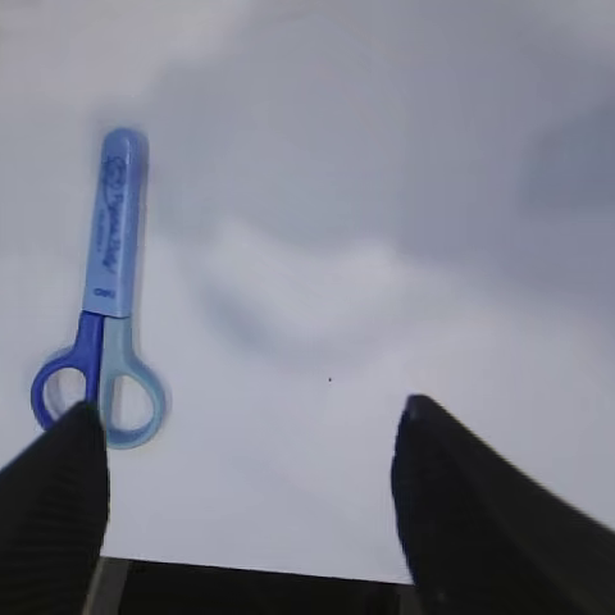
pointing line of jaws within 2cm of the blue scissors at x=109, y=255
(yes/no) No
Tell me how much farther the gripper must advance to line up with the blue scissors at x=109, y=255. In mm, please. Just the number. 115
